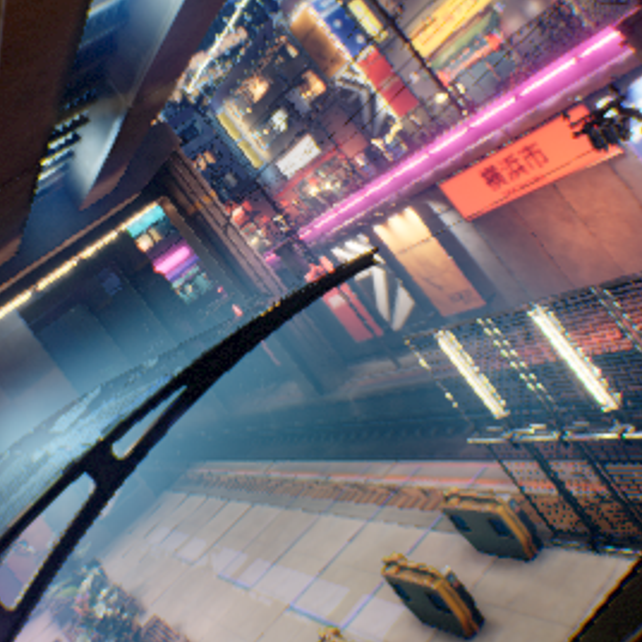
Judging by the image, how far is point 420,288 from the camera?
3045cm

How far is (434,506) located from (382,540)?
5.37 feet

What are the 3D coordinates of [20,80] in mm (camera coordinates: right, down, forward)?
(-6288, -5035, 14828)

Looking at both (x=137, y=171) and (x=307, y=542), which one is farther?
(x=137, y=171)

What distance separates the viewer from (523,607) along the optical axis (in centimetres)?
1532

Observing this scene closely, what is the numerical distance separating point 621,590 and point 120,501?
37679 millimetres

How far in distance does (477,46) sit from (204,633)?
101ft

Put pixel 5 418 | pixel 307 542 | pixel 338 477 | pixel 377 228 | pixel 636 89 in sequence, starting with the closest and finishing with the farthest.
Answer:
pixel 636 89 < pixel 307 542 < pixel 338 477 < pixel 377 228 < pixel 5 418

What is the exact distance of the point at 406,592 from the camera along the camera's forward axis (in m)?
16.6

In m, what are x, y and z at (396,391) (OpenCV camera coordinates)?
(2.84, 2.65, 32.44)

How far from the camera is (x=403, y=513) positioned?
21.7m

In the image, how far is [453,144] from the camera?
25563mm

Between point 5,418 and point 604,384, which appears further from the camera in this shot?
point 5,418

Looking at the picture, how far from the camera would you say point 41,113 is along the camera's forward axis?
17690 mm

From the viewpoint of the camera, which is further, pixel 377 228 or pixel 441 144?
pixel 377 228

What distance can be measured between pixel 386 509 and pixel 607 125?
12.2m

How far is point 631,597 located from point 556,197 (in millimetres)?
18666

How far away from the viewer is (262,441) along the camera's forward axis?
43793 millimetres

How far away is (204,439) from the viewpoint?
5403cm

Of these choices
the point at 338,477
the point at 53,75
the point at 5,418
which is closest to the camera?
the point at 53,75

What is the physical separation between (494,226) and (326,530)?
439 inches

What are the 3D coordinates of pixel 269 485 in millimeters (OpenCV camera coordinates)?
(-2245, 6316, 31503)

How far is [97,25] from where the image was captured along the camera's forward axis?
19.5 m
